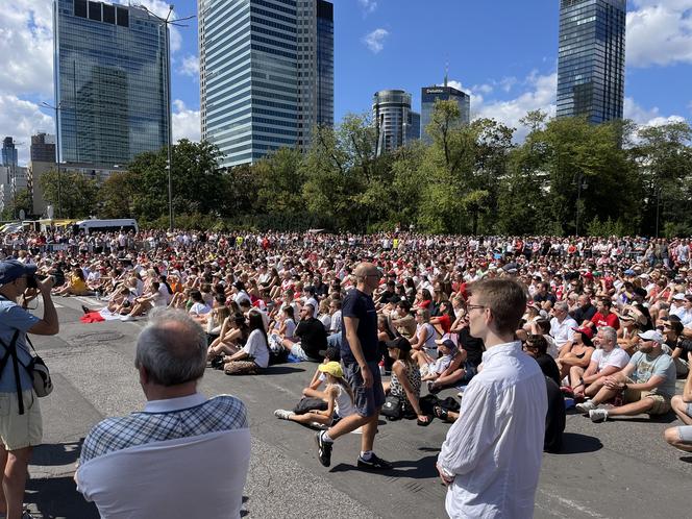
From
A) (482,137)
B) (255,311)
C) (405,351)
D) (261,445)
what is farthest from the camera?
(482,137)

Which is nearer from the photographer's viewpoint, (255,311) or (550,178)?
(255,311)

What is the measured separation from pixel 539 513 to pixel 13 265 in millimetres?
4455

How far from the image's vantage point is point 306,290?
40.0 feet

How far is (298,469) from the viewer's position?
459 centimetres

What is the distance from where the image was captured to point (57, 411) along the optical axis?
237 inches

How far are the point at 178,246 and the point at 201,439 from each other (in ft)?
104

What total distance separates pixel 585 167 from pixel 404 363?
50.4 meters

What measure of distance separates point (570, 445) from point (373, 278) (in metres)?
3.02

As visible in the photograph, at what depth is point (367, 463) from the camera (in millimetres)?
4559

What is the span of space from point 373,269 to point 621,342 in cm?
496

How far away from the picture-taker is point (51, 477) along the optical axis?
4426 millimetres

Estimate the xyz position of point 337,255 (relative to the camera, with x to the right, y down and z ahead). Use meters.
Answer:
(-0.42, -0.17, 23.27)

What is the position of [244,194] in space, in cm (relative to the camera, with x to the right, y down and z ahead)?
(-1485, -952, 7181)

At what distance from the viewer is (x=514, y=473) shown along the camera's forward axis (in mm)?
2207

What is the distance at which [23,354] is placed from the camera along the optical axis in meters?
3.49

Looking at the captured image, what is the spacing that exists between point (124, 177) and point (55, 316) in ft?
227

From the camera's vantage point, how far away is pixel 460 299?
10125mm

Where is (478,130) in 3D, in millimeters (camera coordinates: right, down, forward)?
(12684, -12286, 46906)

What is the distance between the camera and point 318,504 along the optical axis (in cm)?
397

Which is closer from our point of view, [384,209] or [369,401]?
[369,401]

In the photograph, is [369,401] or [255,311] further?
[255,311]

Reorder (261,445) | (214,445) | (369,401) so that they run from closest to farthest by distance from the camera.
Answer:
(214,445) → (369,401) → (261,445)
